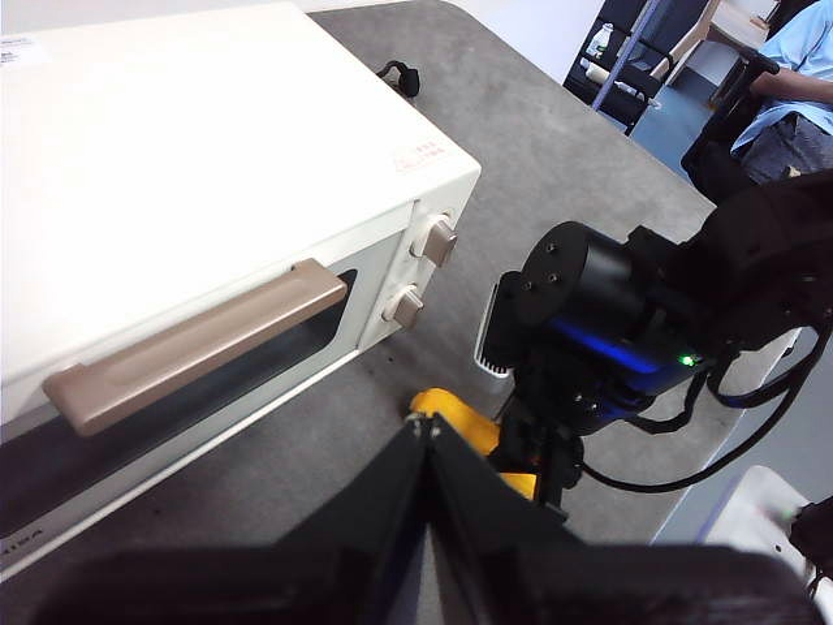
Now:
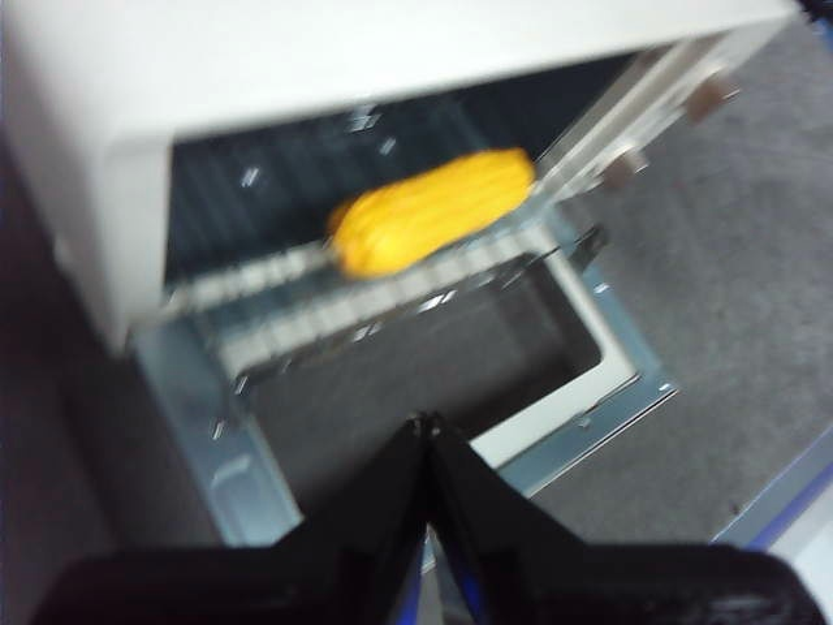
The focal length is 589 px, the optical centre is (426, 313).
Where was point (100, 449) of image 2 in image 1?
out of view
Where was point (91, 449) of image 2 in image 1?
out of view
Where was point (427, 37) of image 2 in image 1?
[86, 307]
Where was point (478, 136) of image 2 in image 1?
hidden
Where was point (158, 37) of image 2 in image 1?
out of view
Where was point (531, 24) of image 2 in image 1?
[195, 264]
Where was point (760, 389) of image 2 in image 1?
[611, 460]
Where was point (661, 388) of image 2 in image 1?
hidden
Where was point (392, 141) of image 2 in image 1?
hidden
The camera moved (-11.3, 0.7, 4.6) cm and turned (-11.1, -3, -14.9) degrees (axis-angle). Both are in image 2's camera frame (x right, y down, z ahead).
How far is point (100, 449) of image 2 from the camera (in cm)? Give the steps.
Same point in image 1: out of view, so can't triangulate
Estimated depth: about 29.0 cm
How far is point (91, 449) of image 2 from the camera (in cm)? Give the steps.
Same point in image 1: out of view, so can't triangulate
Estimated depth: about 28.8 cm
